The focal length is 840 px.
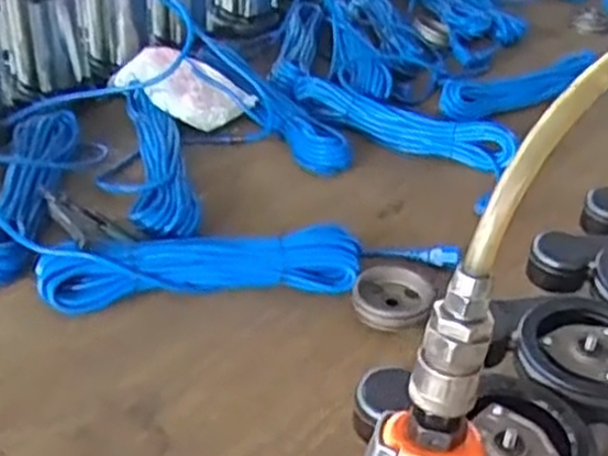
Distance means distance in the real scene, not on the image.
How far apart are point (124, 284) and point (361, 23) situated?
2.706ft

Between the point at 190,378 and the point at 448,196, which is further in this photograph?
the point at 448,196

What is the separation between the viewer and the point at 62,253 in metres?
0.940

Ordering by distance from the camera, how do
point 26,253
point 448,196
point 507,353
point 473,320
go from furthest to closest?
point 448,196
point 26,253
point 507,353
point 473,320

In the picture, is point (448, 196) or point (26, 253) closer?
point (26, 253)

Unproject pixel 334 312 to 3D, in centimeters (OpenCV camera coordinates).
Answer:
(3.6, 9.7, 94.8)

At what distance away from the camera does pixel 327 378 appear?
869 millimetres

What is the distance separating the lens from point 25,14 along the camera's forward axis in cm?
124.7

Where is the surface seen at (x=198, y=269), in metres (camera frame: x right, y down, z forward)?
(-0.117, 0.048, 0.955)

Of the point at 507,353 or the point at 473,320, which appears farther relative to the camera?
the point at 507,353

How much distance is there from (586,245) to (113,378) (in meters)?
0.480

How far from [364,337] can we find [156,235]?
0.288m

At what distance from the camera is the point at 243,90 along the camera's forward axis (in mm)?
1250

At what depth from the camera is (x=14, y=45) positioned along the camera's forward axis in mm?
1280

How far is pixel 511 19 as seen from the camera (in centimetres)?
158.8

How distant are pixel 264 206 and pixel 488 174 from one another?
0.334 meters

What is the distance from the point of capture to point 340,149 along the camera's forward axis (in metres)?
1.179

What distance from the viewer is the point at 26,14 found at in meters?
1.245

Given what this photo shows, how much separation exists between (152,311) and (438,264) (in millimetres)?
344

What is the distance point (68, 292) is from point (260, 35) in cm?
80.0

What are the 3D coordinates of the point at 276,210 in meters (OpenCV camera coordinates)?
(-0.039, -0.025, 1.265)

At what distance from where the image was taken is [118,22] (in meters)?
1.378

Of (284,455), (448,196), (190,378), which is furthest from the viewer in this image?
(448,196)
